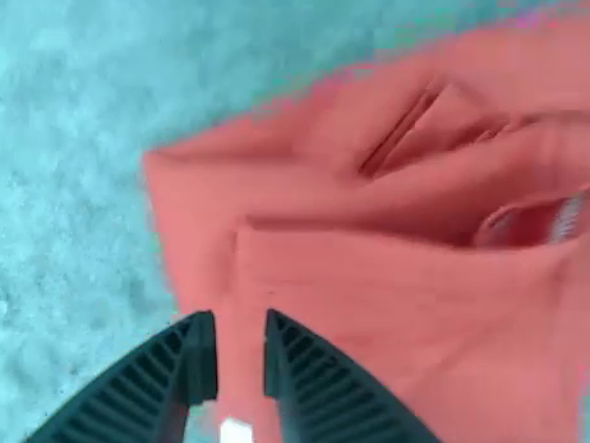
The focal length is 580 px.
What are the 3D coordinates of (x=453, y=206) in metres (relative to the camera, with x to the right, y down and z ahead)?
(0.052, -0.005, 0.196)

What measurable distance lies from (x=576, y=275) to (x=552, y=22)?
87 millimetres

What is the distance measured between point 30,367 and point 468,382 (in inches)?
6.47

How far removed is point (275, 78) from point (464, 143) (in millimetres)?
68

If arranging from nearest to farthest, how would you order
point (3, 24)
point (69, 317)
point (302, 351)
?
point (302, 351) < point (3, 24) < point (69, 317)

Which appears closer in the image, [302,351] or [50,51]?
[302,351]

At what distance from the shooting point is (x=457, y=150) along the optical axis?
19.7 centimetres

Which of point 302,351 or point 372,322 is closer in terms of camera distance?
point 302,351

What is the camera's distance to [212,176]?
20.1 cm

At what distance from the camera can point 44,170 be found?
201 mm

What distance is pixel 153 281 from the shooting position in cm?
21.2

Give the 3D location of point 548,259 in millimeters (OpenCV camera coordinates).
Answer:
(82, 13, 196)

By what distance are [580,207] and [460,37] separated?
0.071m

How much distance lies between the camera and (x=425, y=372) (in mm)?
211

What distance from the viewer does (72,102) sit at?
198mm

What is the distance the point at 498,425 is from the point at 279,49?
0.158 metres

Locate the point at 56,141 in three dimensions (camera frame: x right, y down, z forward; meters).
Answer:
(-0.084, -0.029, 0.200)

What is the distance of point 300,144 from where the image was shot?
0.665ft

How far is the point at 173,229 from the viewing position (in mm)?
205

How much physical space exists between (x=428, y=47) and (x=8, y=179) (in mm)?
155

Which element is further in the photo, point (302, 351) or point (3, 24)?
point (3, 24)

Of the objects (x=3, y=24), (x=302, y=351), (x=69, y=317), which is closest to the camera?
(x=302, y=351)

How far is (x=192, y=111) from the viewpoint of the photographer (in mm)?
202
